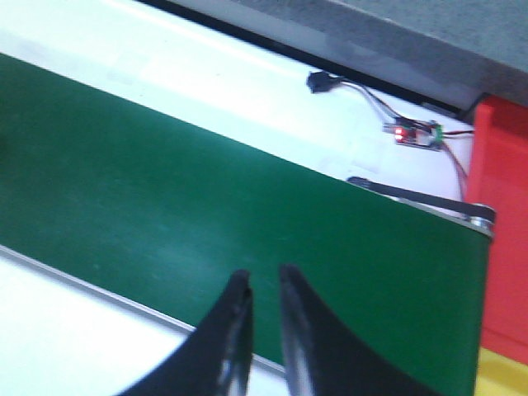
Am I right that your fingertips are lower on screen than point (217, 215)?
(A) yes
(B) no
A
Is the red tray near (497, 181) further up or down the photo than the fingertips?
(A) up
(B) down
A
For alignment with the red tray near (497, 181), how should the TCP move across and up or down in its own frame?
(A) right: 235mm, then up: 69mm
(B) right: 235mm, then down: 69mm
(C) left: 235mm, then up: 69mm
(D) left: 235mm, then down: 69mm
B
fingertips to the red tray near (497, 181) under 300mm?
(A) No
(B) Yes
A
